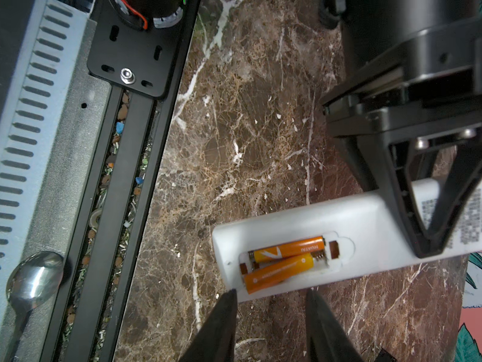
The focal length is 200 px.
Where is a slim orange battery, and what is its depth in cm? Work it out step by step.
Pixel: (286, 250)
Opposite edges: (252, 257), (324, 242)
Size in the image = √((324 − 252)² + (257 − 242)²) = 74 px
Actual size ≈ 4.4 cm
Depth = focal length × actual size ÷ size in the image = 200 × 4.4 ÷ 74 = 11.9 cm
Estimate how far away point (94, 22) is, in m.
0.207
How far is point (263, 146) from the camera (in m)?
0.285
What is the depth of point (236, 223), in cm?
12.7
